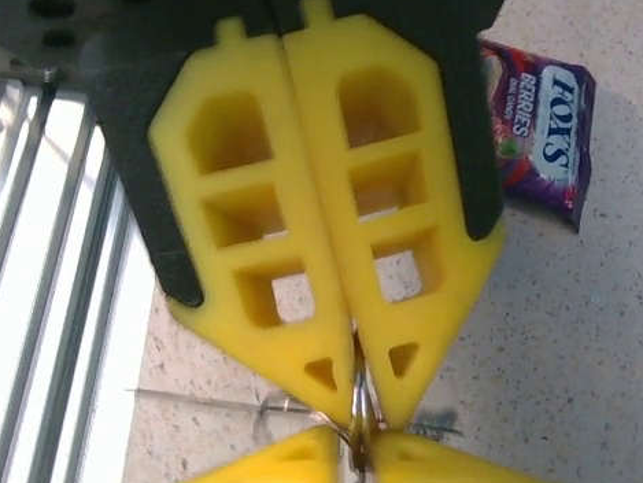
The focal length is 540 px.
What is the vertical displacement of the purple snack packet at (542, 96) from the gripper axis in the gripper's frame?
up: 0.2 inches
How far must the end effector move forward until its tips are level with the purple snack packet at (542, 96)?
~12.3 inches
